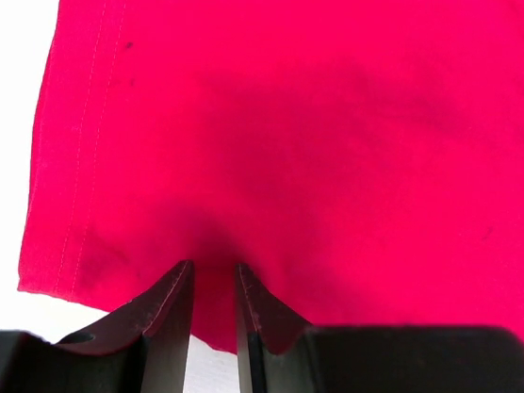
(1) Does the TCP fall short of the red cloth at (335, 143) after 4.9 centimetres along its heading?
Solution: no
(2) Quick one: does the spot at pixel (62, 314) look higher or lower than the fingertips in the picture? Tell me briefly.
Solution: In the picture, the spot at pixel (62, 314) appears lower than the fingertips.
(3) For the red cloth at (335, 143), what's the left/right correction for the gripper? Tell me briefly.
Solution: Probably 4.7 centimetres to the right.
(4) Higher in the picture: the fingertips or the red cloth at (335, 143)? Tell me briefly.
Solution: In the picture, the red cloth at (335, 143) appears higher than the fingertips.
